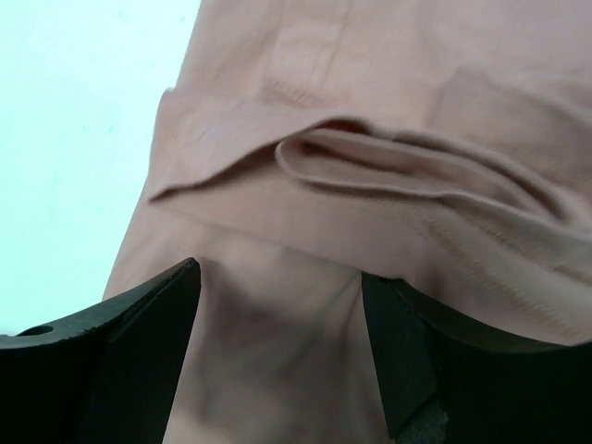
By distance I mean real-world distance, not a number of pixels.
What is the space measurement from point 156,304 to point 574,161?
14.2 cm

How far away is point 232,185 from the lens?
14.9 cm

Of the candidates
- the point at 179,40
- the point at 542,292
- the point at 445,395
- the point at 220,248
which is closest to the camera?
the point at 445,395

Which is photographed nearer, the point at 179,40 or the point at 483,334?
the point at 483,334

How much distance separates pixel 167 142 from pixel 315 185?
0.229 feet

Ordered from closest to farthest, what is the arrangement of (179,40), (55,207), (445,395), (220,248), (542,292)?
(445,395) → (542,292) → (220,248) → (179,40) → (55,207)

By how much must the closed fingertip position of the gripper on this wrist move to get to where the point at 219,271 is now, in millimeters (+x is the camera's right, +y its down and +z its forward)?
(-26, 2, 3)

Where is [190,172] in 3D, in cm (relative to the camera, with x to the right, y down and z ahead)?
(-4.4, -2.3, 15.1)

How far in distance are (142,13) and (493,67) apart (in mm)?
164

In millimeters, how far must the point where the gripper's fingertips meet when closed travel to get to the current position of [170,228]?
53

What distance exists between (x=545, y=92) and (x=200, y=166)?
0.424 ft

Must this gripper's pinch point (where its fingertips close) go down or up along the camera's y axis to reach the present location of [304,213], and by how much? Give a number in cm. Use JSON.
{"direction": "up", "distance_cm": 2.2}

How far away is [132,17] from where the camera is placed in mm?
181

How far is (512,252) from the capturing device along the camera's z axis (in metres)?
0.119

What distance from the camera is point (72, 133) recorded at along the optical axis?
19.2 centimetres

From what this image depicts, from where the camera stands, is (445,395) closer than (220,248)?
Yes

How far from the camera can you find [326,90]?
0.467 feet

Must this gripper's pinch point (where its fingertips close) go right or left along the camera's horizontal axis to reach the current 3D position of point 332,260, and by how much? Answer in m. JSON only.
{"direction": "right", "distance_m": 0.020}

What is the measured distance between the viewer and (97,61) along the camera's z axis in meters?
0.187

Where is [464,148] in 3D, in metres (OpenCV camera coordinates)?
(0.057, -0.027, 0.123)

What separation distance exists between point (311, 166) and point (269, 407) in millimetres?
99

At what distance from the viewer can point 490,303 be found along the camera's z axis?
0.400ft

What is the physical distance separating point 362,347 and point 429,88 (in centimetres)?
10.2

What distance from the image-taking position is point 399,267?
12.9 cm

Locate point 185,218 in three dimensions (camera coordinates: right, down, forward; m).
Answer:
(-0.048, -0.004, 0.158)

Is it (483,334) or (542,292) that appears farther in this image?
(542,292)

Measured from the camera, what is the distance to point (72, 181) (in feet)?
0.630
